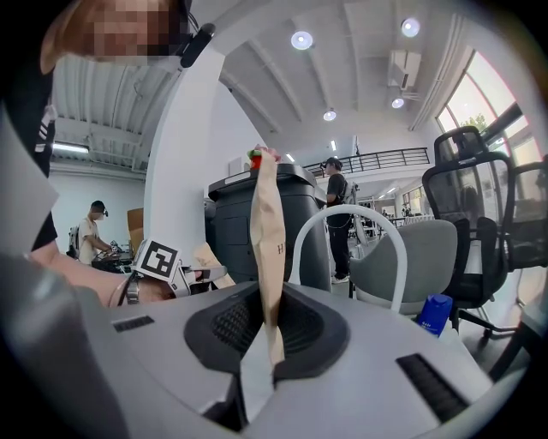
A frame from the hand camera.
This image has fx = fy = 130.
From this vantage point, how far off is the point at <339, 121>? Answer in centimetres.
436.6 cm
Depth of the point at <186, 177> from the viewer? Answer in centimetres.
50.3 cm
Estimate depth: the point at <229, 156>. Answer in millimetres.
2024 mm
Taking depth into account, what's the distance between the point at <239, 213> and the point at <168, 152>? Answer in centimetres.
41.5 cm
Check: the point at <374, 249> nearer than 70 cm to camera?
yep
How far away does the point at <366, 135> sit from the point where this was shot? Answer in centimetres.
425.4 cm
